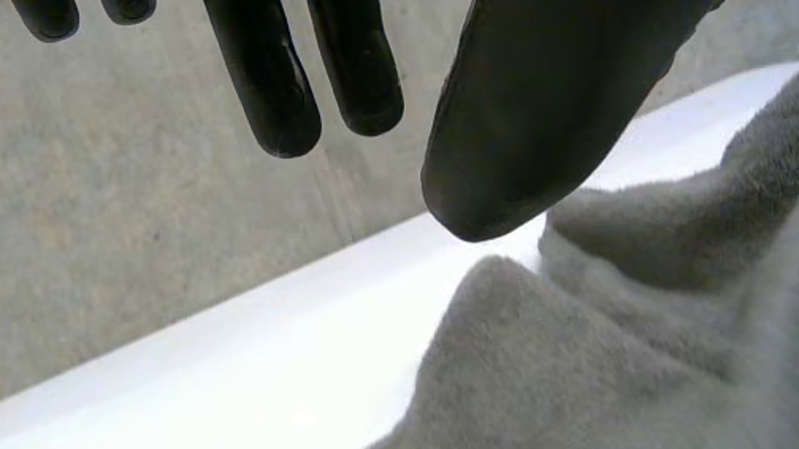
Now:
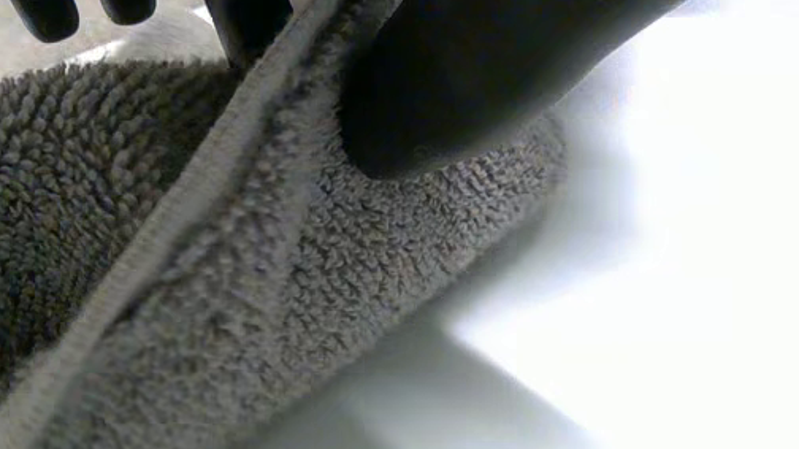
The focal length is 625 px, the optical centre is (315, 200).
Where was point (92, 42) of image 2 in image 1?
[347, 239]
